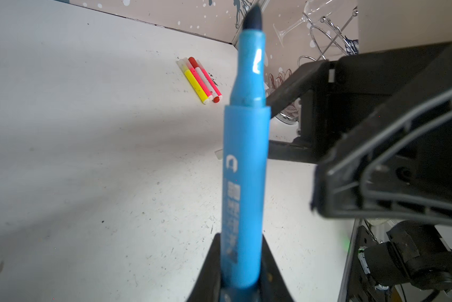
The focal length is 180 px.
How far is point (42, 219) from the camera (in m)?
0.170
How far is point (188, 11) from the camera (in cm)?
58.4
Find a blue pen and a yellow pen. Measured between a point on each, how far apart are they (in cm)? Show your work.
Blue pen: at (247, 111), depth ~ 5.1 cm
Yellow pen: at (189, 76), depth ~ 43.0 cm
Gap in the image plane ~ 17.4 cm
Depth gap = 43.0 - 5.1 = 37.9 cm
Total distance = sqrt(gap in the image plane**2 + depth gap**2) = sqrt(17.4**2 + 37.9**2) = 41.7 cm
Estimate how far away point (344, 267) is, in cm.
34.9
